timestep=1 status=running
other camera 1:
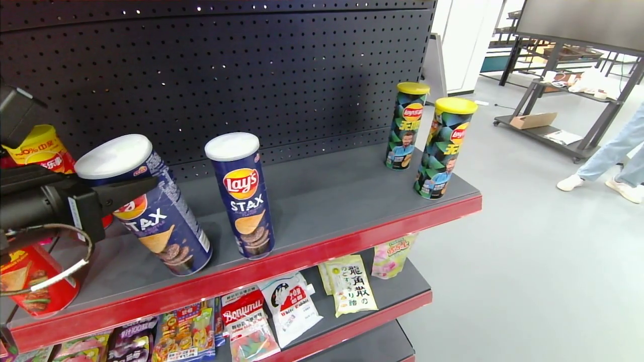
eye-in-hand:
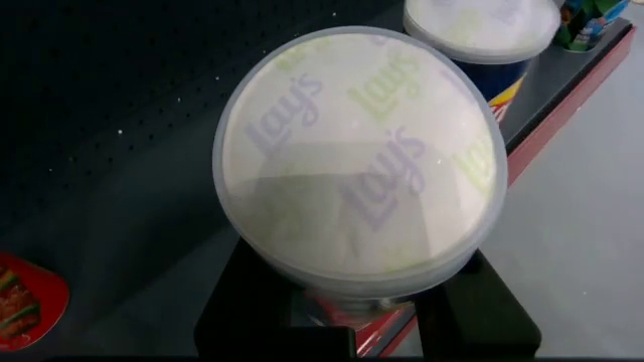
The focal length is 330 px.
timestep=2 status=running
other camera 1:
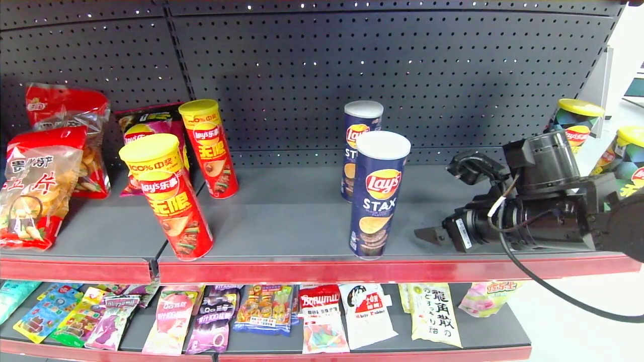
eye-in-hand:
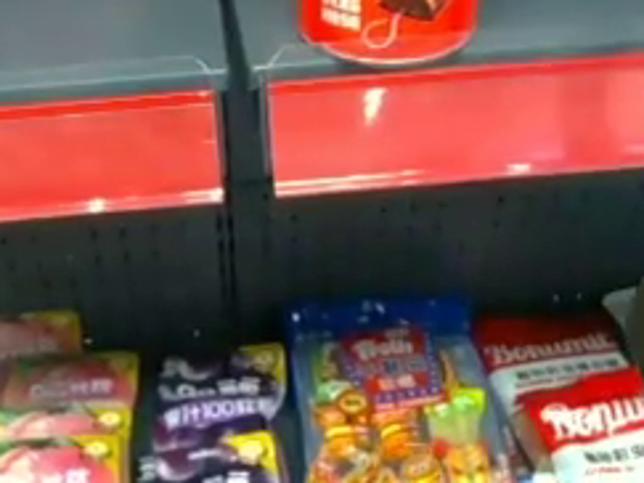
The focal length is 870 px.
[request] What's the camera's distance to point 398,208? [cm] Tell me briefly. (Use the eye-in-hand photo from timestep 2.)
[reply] Approximately 73.4 cm.
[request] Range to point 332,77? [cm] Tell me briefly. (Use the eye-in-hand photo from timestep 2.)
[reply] Somewhere near 30.9 cm.
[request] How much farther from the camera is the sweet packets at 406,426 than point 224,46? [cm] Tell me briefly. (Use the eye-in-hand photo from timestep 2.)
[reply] Just about 33.8 cm.
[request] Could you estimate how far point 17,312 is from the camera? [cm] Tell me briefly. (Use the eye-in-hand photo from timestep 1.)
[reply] Roughly 24.6 cm.
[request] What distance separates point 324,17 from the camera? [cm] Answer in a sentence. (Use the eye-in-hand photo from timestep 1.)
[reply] The camera is 46.8 cm from point 324,17.
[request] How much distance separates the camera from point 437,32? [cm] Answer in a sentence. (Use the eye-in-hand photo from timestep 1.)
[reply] The depth is 14.5 cm.
